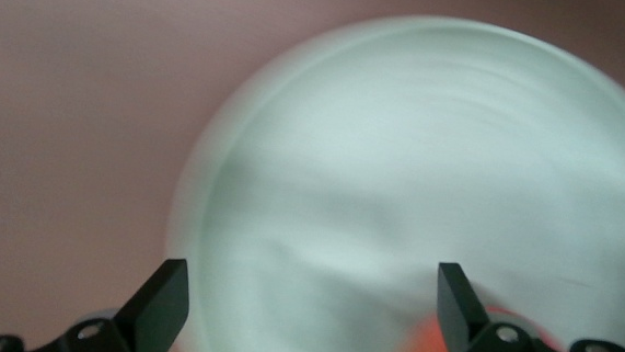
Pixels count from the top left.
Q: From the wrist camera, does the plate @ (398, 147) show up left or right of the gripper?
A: Right
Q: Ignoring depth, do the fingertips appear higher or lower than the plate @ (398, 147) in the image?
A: Lower
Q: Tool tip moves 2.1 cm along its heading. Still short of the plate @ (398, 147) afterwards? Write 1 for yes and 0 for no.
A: 1
